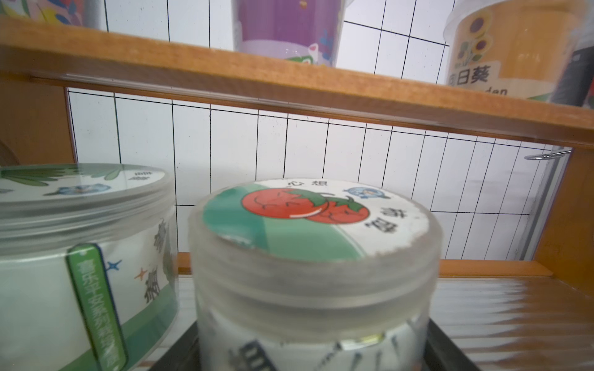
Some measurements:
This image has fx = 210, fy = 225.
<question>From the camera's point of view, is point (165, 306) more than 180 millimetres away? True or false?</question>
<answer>false</answer>
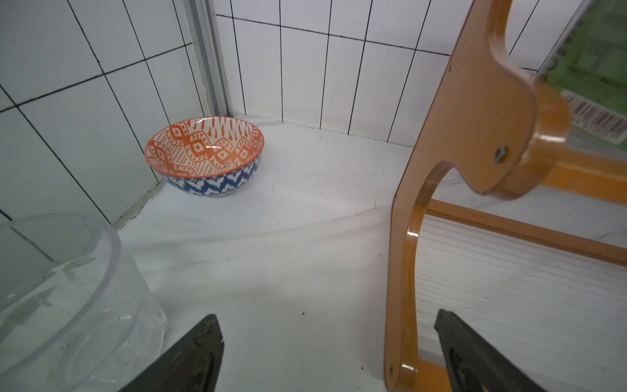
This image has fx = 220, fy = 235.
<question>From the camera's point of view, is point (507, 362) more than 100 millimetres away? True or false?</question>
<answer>false</answer>
